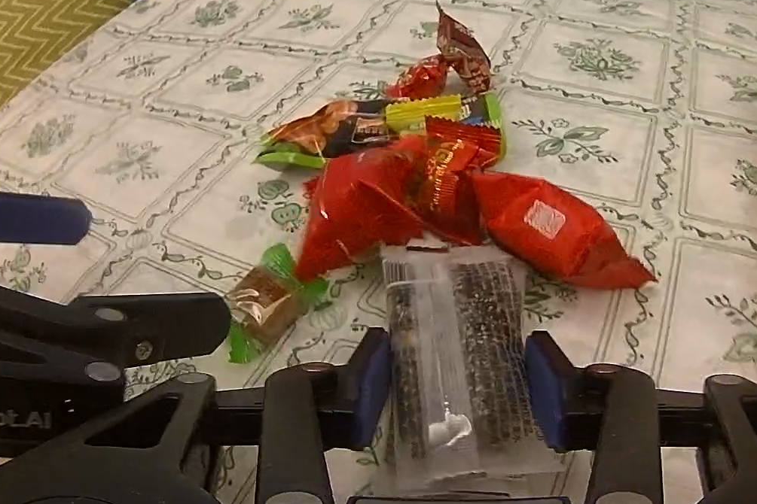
- Could a parallel gripper set to 1.2 centimeters close around the red candy packet at pixel x=541, y=223? (Y/N)
- N.
- please estimate depth for the red candy packet at pixel x=541, y=223
(Unit: centimetres) Reply in plain English.
- Roughly 17.7 centimeters from the viewpoint.
- What is the true length of the red candy packet at pixel x=541, y=223, not its size in pixels in centimetres? Reply in plain English.
- That's around 7.1 centimeters.
